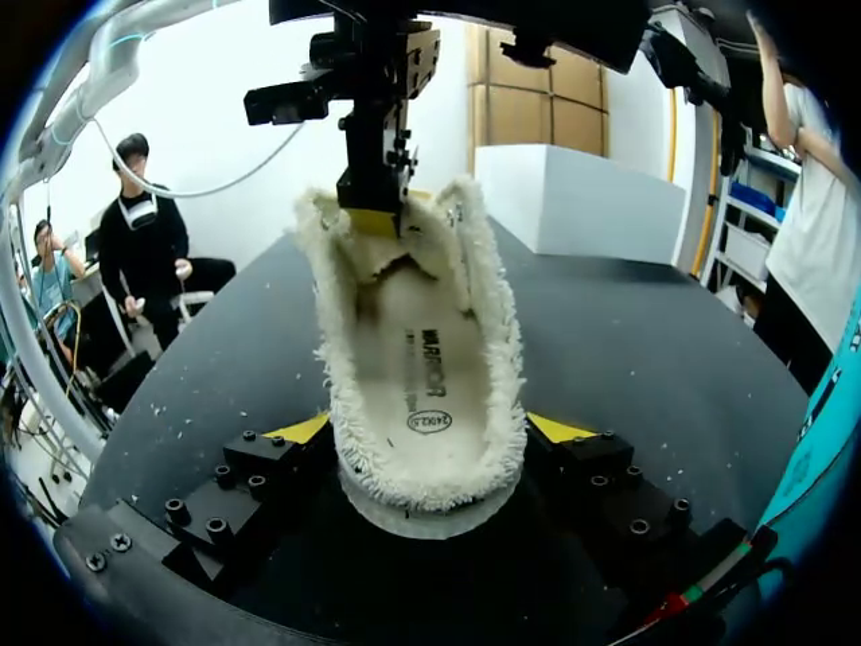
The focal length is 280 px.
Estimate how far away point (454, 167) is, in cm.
132.6
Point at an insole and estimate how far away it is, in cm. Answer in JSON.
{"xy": [420, 362], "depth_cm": 13.8}
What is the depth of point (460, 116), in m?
1.188
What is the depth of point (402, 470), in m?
0.077
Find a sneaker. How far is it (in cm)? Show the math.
Pixel: (437, 427)
Endpoints: (327, 373), (519, 340)
Size in pixels = √((519 - 327)² + (373 - 340)²) = 195 px
Actual size ≈ 7.1 cm
Distance = focal length × actual size / size in pixels = 280 × 7.1 / 195 = 10.2 cm
